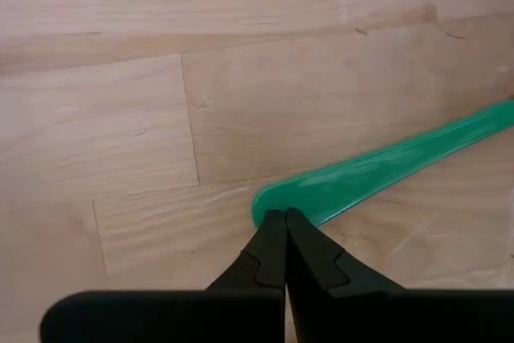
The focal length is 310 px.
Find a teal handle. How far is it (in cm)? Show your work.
Location: (326, 191)
Edges: (253, 220), (506, 129)
Span in the image = √((506 - 253)² + (220 - 129)²) = 269 px
Actual span ≈ 9.5 cm
Depth = focal length · actual span / span in the image = 310 · 9.5 / 269 = 10.9 cm
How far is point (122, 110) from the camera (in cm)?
10.5
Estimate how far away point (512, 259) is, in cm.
11.6
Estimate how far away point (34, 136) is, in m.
0.105
